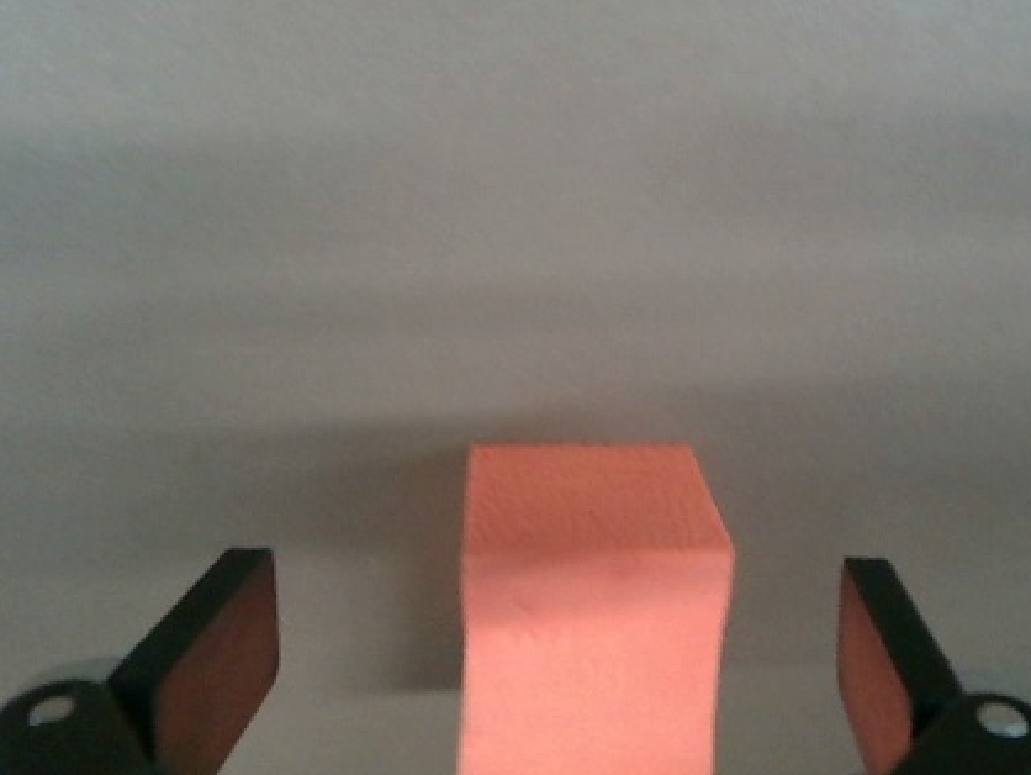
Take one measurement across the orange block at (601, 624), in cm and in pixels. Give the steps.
Actual size ≈ 5.6 cm
Opposite edges: (463, 621), (724, 627)
Apparent size = sqrt((724 - 463)^2 + (627 - 621)^2) = 261 px
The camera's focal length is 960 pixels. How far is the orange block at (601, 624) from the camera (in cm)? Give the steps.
Distance from the camera = focal length * actual size / apparent size = 960 * 5.6 / 261 = 20.6 cm
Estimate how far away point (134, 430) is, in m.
0.245
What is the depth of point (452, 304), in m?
0.247
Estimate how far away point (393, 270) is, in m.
0.244
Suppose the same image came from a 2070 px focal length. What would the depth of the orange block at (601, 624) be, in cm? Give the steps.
Distance from the camera = focal length * actual size / apparent size = 2070 * 5.6 / 261 = 44.4 cm
